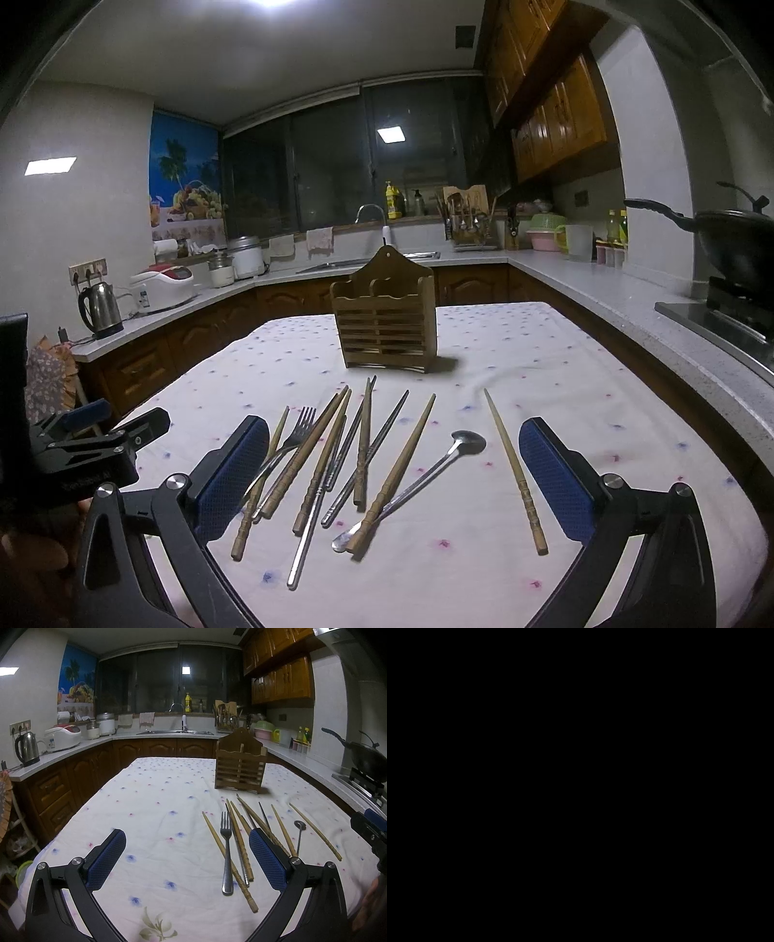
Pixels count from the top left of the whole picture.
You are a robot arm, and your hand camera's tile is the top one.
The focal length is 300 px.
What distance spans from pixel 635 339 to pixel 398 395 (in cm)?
38.1

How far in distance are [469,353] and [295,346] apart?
346 millimetres

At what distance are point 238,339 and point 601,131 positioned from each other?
187.0cm

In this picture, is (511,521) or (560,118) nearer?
(511,521)

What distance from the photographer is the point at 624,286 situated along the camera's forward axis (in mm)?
604

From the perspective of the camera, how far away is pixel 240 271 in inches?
69.99

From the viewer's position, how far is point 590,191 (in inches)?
48.80

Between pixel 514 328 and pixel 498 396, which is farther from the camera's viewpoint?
pixel 514 328

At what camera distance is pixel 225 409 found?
367 mm

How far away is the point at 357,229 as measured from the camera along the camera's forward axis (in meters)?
1.949

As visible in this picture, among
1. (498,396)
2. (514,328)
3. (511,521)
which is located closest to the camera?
(511,521)

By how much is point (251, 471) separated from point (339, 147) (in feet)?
7.897

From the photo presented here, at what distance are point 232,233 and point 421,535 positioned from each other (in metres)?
2.678

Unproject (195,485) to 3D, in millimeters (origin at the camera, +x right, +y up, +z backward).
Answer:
(-55, -43, -62)

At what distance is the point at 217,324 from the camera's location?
130.2 cm

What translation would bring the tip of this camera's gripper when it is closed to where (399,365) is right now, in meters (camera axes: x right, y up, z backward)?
(0.008, -0.014, -0.319)

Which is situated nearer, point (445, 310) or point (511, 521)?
point (511, 521)

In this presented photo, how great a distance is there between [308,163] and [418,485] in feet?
7.959

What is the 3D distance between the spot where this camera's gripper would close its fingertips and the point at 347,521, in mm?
134

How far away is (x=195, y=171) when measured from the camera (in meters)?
1.716

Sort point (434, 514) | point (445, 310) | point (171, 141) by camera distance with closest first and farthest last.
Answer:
point (434, 514), point (445, 310), point (171, 141)

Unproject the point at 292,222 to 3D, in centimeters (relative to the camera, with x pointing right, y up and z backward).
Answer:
(-80.7, 88.0, -218.3)

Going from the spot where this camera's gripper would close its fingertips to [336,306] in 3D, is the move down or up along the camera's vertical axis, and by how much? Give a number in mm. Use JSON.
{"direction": "up", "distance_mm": 76}

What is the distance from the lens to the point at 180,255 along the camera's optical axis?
5.129 ft

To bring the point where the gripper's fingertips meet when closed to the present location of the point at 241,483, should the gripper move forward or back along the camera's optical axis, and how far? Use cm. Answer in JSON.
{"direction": "back", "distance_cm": 5.1}

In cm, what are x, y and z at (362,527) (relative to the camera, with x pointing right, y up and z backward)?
(-2.2, -14.1, -18.2)

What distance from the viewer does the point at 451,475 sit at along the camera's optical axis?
9.19 inches
